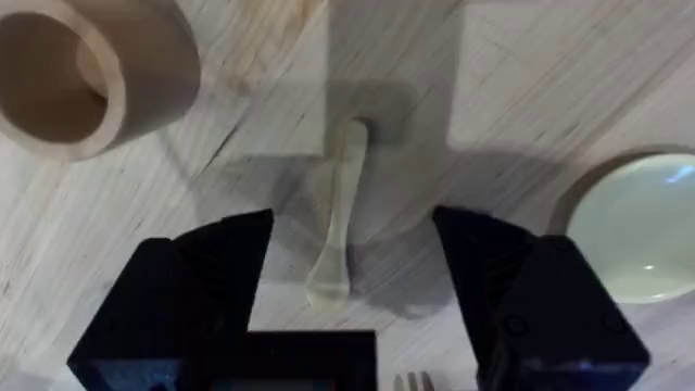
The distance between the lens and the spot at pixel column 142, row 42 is 5.8 inches.
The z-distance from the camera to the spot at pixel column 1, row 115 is 5.5 inches.
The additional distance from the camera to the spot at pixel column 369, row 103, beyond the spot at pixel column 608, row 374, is 3.4 inches.
